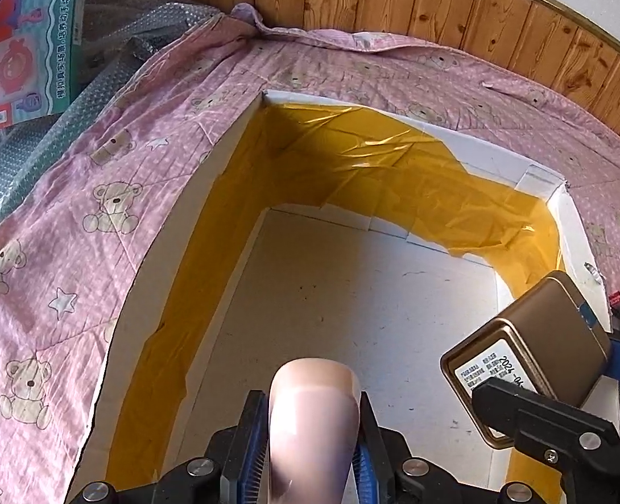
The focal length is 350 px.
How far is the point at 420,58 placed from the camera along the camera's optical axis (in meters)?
0.517

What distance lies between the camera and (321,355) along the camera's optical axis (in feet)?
0.773

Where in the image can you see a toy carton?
(5, 28)

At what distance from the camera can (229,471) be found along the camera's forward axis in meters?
0.069

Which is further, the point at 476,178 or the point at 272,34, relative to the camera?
the point at 272,34

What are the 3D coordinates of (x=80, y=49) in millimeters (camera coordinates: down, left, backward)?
(-340, 352, -396)

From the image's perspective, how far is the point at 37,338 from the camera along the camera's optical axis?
220mm

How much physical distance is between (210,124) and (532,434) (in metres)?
0.380

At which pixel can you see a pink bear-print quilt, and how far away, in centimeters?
(40, 289), 24.3 centimeters

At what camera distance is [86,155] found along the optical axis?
0.352m

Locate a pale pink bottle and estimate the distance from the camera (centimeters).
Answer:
(311,437), 8.2 centimeters

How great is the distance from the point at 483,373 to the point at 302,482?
0.070m

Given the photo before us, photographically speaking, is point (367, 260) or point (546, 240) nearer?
point (546, 240)

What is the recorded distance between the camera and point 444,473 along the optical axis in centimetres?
6.7

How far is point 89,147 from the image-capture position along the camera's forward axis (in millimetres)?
365

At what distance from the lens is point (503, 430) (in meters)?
0.094

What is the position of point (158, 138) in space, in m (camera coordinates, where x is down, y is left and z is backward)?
(-0.132, 0.166, -0.352)

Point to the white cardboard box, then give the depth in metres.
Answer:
[426,248], 0.298 metres

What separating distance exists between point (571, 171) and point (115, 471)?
627 mm

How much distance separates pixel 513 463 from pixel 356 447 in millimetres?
161

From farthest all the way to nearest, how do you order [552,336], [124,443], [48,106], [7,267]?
[48,106] → [7,267] → [124,443] → [552,336]
